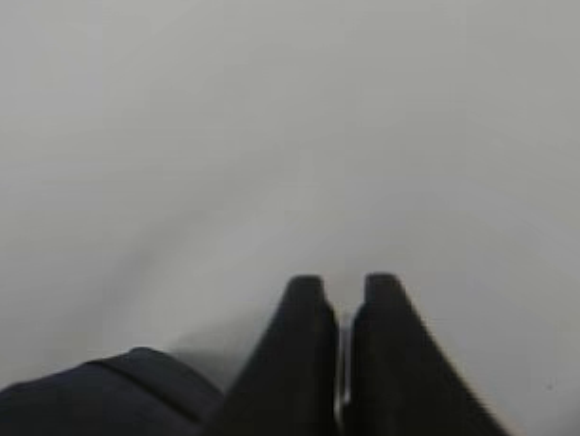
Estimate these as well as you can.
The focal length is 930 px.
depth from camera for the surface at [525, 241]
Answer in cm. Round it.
27 centimetres
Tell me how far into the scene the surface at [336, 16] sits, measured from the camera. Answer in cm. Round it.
31 centimetres
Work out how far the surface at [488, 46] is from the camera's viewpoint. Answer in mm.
288 millimetres
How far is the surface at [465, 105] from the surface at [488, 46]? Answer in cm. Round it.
2 centimetres
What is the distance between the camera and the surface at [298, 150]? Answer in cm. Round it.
30 centimetres
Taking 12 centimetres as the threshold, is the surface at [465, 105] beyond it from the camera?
yes
